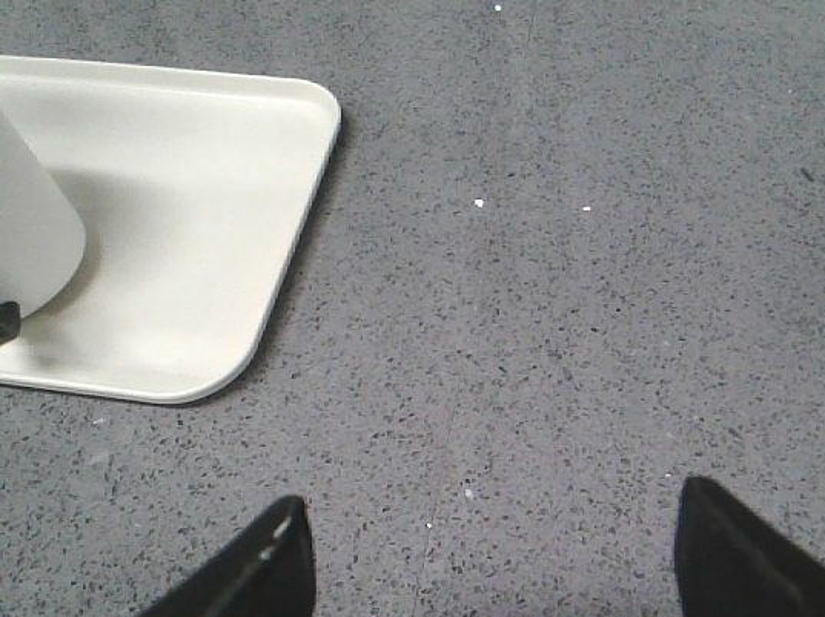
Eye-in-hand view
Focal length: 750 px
### Determine whether the white mug is positioned to the right of the gripper in the frame.
no

### fingertips to the white mug, forward component along the approach axis only (cm)?
23.7 cm in the pointing direction.

